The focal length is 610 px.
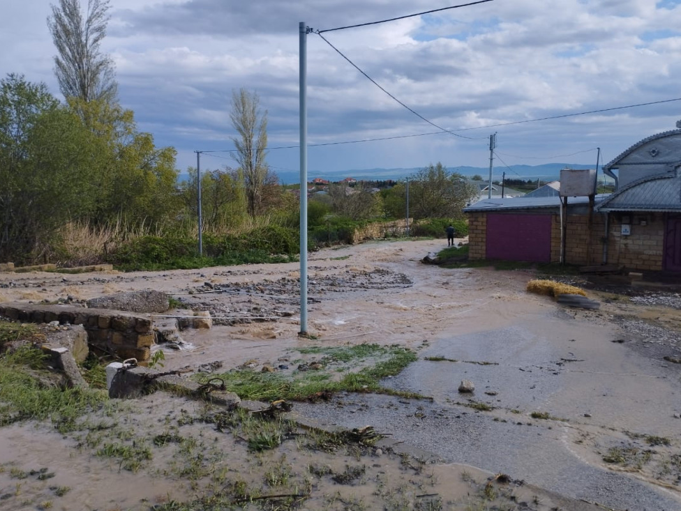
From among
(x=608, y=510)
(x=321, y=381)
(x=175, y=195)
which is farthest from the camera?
(x=175, y=195)

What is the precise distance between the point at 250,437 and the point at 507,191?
56257 millimetres

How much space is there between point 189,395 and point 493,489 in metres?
3.44

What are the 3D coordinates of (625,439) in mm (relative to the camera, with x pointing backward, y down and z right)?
(-6033, 1849, 2868)

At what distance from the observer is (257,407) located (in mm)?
6031

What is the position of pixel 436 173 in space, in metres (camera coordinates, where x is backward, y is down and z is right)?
(-46.48, -6.31, 7.38)

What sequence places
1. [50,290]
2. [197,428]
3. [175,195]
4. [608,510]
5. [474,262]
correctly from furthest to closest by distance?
1. [175,195]
2. [474,262]
3. [50,290]
4. [197,428]
5. [608,510]

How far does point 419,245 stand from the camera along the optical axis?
33928mm

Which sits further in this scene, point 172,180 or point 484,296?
point 172,180

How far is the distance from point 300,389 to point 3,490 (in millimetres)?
3537

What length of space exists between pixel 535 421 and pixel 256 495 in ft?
11.3

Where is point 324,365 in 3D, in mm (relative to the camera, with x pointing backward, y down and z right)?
(-9025, 1629, -236)

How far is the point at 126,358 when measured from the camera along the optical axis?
31.5 feet

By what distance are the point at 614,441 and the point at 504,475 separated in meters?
2.01

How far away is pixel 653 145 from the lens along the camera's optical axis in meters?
20.3

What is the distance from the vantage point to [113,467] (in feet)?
15.7

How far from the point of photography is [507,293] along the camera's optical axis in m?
17.1

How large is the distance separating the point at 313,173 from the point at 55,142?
14.4 meters

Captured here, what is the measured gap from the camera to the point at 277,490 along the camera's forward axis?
4.41 meters

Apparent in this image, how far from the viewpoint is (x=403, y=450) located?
202 inches

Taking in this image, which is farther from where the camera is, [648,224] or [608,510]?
[648,224]

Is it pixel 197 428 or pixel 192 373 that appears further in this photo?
pixel 192 373

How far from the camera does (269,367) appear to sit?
879 cm
